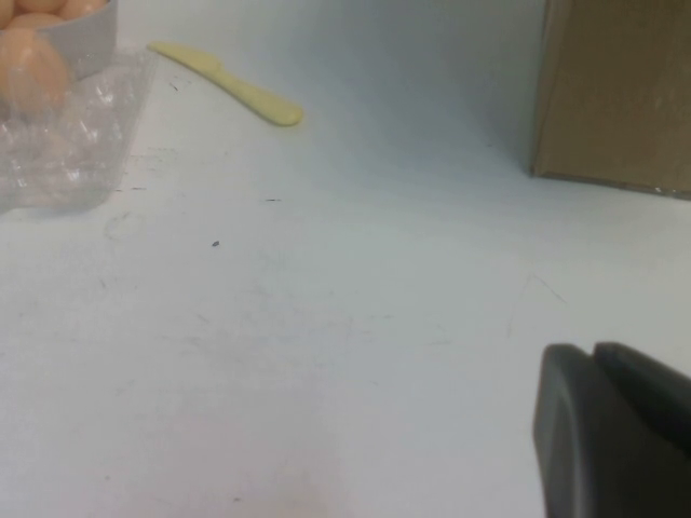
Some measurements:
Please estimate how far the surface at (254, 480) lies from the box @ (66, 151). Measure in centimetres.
24.6
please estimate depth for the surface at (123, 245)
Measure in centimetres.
34.2
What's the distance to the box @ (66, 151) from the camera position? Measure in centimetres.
38.9
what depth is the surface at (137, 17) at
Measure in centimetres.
54.1
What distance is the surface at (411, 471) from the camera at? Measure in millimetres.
241
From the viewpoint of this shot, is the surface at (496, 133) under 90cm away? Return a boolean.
True
